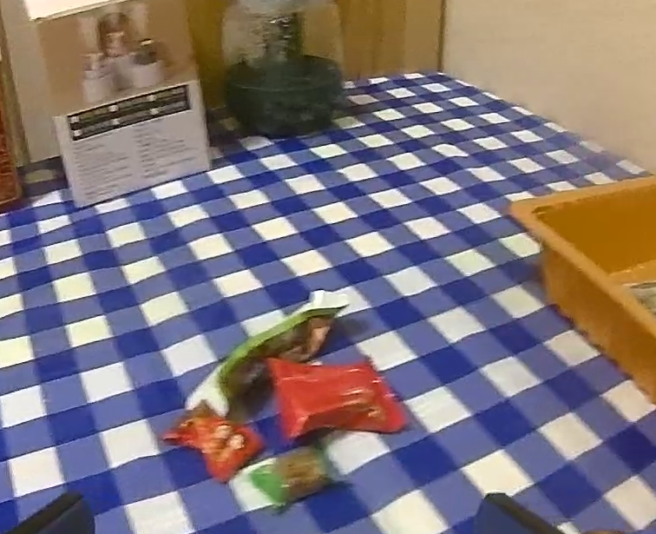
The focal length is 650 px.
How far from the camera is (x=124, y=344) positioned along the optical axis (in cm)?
40.0

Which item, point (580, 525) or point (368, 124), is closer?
point (580, 525)

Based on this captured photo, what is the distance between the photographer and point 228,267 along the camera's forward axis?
47.1cm

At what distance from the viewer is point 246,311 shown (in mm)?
428

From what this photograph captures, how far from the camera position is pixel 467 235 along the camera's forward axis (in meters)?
0.506

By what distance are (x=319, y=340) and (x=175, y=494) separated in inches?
5.06

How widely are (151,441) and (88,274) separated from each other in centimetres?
18.1

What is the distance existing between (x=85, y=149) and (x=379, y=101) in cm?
36.4

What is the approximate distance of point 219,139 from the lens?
2.173 ft

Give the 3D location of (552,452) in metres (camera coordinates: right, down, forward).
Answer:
(0.122, 0.097, 0.324)

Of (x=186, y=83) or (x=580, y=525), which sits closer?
(x=580, y=525)

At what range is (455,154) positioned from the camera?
63.4cm

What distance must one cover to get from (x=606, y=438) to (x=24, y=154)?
1.978 feet

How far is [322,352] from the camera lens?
1.289 ft

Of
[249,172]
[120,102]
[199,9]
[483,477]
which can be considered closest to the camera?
[483,477]

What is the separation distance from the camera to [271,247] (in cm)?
49.1

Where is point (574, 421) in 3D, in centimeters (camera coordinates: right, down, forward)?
(14.2, 8.5, 34.2)

